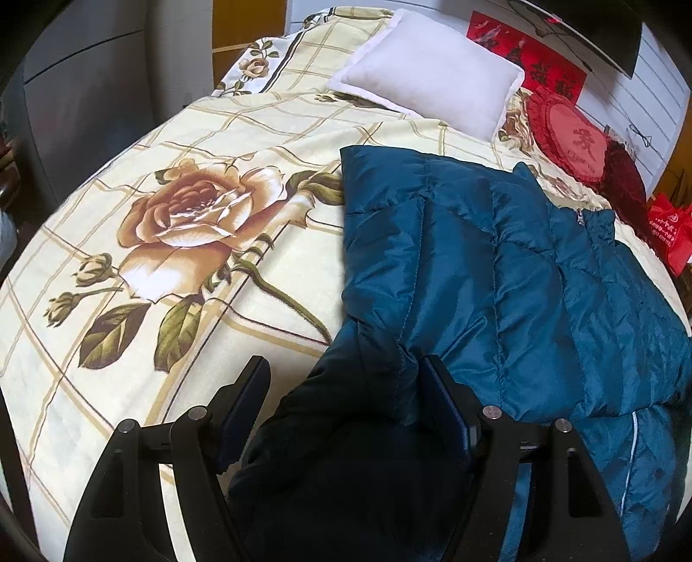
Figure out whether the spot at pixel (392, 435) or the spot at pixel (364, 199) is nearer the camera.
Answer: The spot at pixel (392, 435)
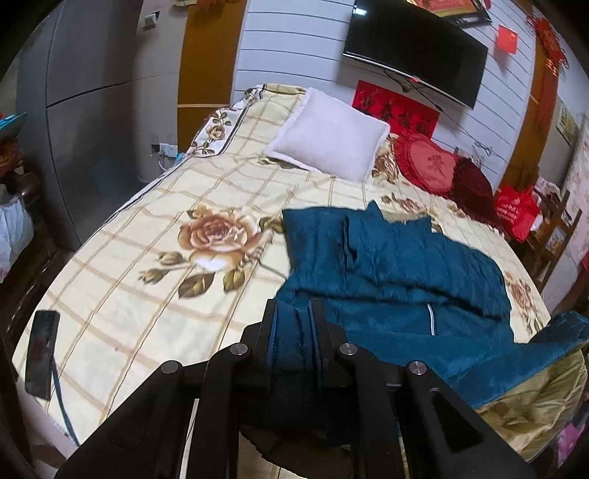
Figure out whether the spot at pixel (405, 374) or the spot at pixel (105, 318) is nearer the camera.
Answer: The spot at pixel (405, 374)
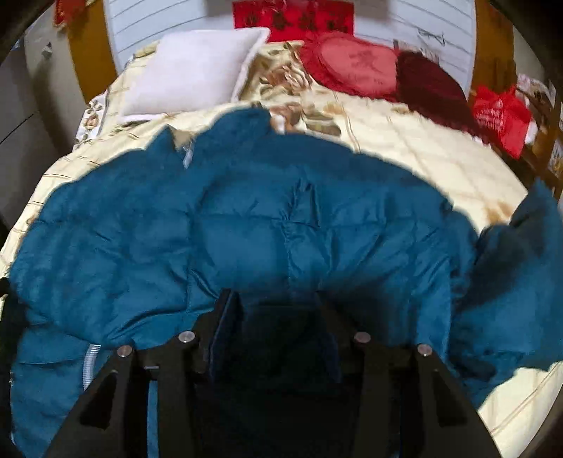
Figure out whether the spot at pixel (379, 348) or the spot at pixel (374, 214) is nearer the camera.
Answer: The spot at pixel (379, 348)
